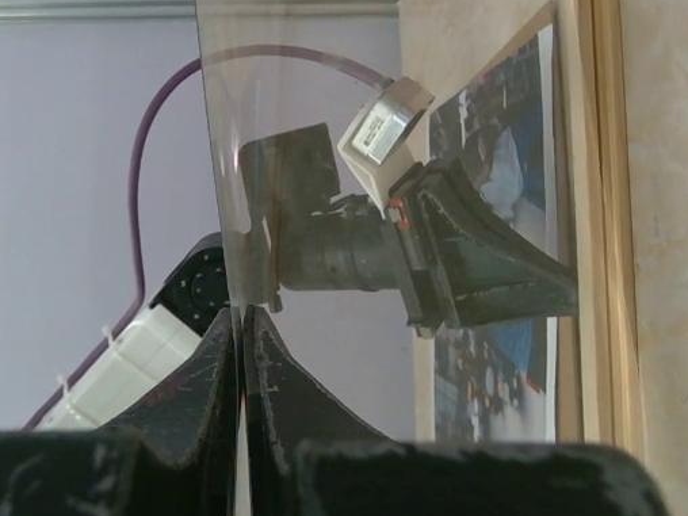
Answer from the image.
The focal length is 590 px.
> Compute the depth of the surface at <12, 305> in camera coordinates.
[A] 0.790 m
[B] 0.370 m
A
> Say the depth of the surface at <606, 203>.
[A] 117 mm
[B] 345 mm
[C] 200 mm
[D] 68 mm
B
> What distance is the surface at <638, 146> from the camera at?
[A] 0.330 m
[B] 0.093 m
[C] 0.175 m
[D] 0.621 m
A
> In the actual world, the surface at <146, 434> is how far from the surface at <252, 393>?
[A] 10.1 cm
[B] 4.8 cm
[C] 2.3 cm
C
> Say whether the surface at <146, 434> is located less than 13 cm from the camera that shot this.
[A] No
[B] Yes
B
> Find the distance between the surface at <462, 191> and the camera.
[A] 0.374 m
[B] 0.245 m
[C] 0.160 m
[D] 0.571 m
A
